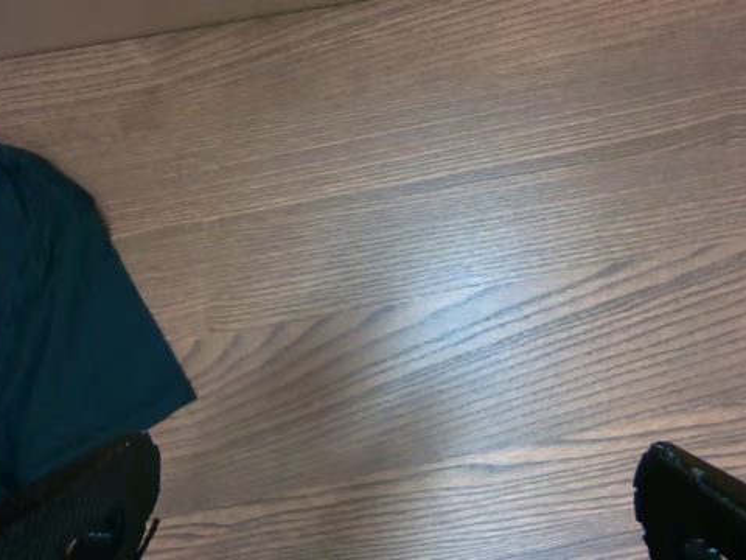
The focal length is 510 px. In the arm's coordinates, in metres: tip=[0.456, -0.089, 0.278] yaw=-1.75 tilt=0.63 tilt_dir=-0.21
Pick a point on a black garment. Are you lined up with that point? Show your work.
Black garment: at (42, 372)
Going straight down, the gripper lands at: (388, 392)
Offset right in the picture ≈ -0.252 m
Offset up in the picture ≈ 0.010 m
Picture right, in the arm's axes = (cos(yaw), sin(yaw)) = (cos(-1.75), sin(-1.75)) = (-0.178, -0.984)
Picture up, in the arm's axes = (-sin(yaw), cos(yaw)) = (0.984, -0.178)
Move = offset right · picture right + offset up · picture up = -0.252 · (-0.178, -0.984) + 0.010 · (0.984, -0.178) = (0.055, 0.246) m
New position = tip + move = (0.456, -0.089) + (0.055, 0.246) = (0.511, 0.157) m
Distance to move = √(0.055² + 0.246²) = 0.252 m
Lined up (within 0.02 m)? 0.252 ≥ 0.02, so no
